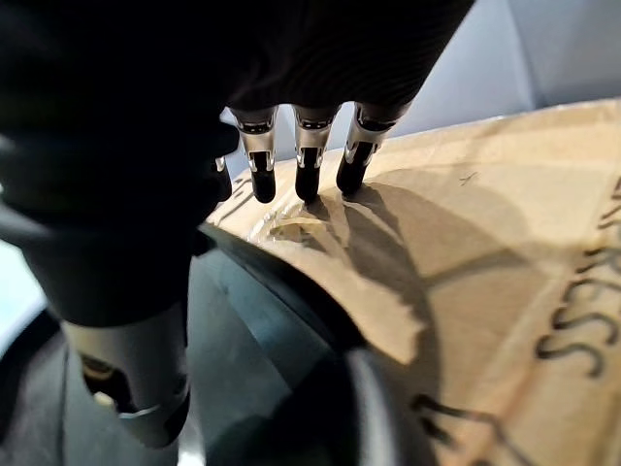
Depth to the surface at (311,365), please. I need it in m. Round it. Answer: Around 0.10 m.
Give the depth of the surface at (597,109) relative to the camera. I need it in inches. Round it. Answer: The surface at (597,109) sits about 5 in away.
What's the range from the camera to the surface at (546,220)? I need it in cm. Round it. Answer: Roughly 10 cm.
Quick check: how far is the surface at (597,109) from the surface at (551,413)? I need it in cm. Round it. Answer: My estimate is 13 cm.
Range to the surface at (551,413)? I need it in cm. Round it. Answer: 7 cm, roughly.
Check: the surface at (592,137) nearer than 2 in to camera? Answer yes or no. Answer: No
